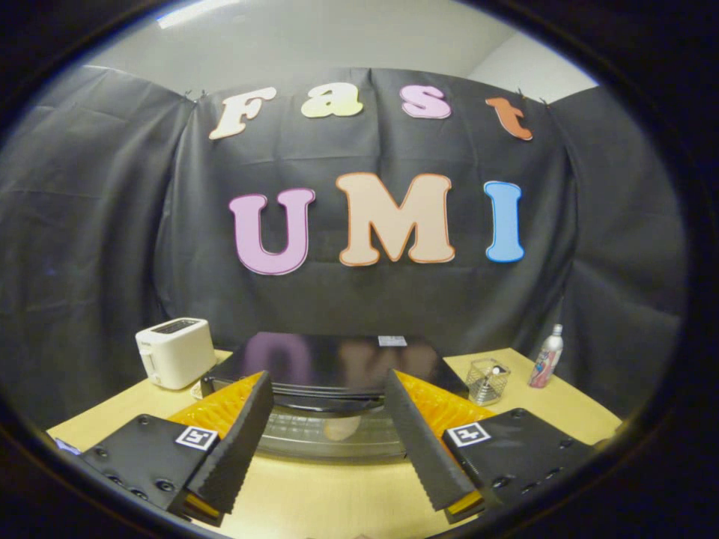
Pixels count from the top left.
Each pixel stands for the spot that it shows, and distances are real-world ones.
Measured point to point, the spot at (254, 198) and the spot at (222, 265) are 29 centimeters apart.
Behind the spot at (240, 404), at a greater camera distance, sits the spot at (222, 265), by 67 centimeters.
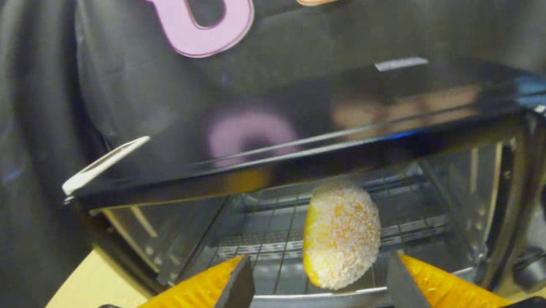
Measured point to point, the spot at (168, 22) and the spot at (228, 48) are 20 centimeters apart.
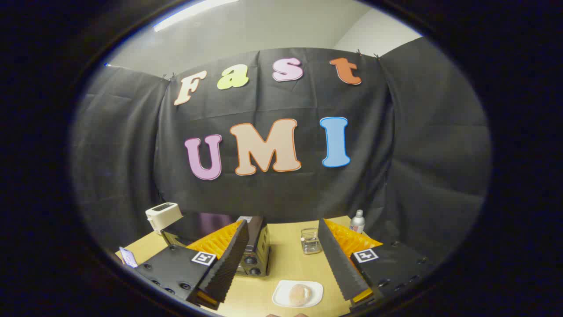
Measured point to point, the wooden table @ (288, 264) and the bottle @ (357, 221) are 32 centimeters apart.
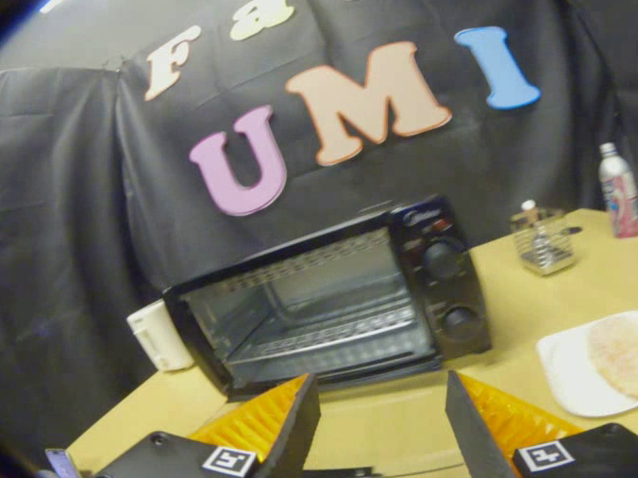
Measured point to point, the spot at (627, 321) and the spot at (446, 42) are 83 centimeters apart.
